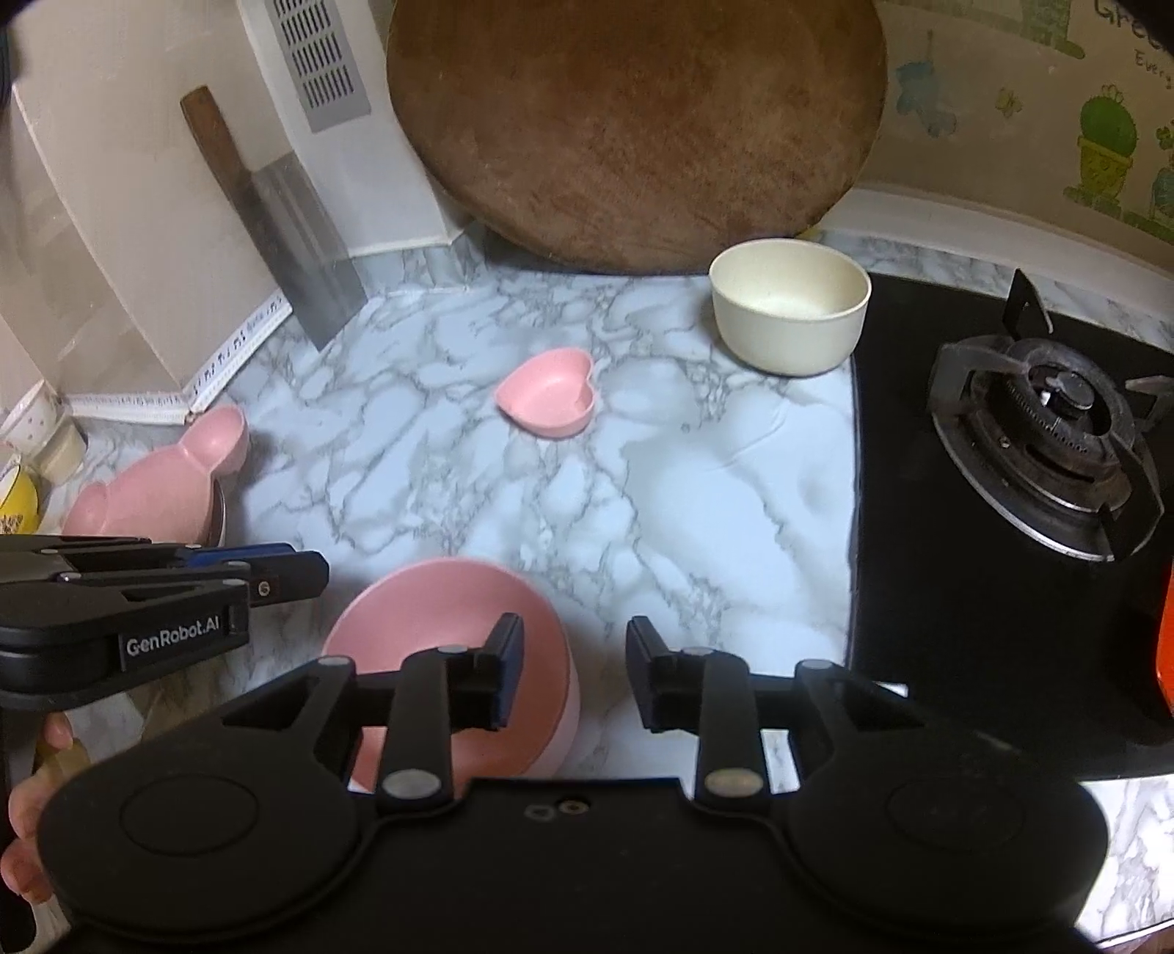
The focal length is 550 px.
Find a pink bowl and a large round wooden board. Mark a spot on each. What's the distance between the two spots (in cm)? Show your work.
Pink bowl: at (548, 395), depth ≈ 36.8 cm
Large round wooden board: at (637, 137), depth ≈ 34.3 cm
Gap across the image ≈ 21.0 cm
Depth gap = 36.8 − 34.3 = 2.5 cm
Distance = √(gap across the image² + depth gap²) = √(21.0² + 2.5²) = 21.1 cm
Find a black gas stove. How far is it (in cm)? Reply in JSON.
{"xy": [1017, 525], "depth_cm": 23.2}
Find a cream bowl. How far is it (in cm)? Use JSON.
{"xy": [789, 299], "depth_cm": 37.4}
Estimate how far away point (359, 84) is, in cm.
34.5
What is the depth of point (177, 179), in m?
0.304
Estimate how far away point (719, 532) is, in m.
0.283
